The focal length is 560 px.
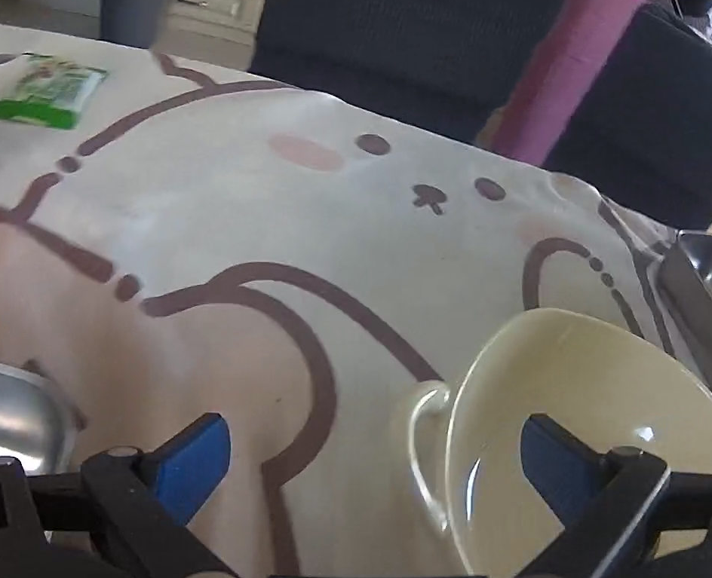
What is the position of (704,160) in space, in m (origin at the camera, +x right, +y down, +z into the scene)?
(0.619, -0.232, 0.847)

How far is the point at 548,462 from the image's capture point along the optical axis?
0.120 m

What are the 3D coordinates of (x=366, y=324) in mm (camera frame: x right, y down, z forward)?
(5, 18, 281)

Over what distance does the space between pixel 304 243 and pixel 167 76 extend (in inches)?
6.77

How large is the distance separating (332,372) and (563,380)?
0.105m

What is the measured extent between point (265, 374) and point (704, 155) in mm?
927

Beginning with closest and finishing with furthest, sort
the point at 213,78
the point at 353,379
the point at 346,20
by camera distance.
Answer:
the point at 353,379
the point at 213,78
the point at 346,20

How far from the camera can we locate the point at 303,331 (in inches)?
10.49

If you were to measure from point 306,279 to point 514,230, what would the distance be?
0.522ft

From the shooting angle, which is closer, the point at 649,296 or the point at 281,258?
the point at 281,258

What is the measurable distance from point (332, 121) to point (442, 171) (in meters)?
0.084

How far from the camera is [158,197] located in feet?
0.950

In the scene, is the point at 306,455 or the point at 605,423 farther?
the point at 306,455

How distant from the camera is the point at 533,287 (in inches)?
13.38

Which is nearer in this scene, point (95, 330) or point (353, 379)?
point (95, 330)

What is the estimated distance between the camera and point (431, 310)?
0.301 metres

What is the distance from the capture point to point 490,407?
0.197 metres

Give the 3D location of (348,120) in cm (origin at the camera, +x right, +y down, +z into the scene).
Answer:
(-0.6, -12.0, 38.9)

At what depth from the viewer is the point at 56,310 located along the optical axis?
228 mm

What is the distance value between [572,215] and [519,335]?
238 millimetres

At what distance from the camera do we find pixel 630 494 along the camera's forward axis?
0.256 feet

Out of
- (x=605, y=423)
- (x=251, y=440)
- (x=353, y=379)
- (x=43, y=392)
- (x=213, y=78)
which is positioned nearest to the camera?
(x=43, y=392)

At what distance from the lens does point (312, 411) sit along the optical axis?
24.2 cm
